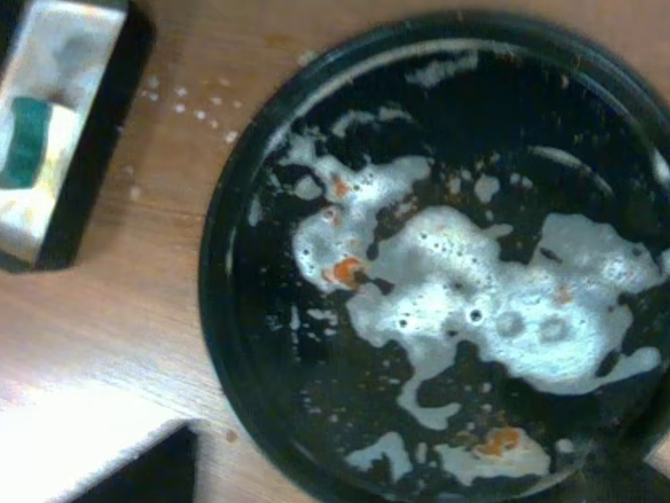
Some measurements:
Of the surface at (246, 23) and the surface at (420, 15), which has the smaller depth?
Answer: The surface at (420, 15)
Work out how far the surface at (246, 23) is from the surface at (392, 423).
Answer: 363 millimetres
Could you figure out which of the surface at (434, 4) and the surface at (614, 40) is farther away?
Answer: The surface at (434, 4)
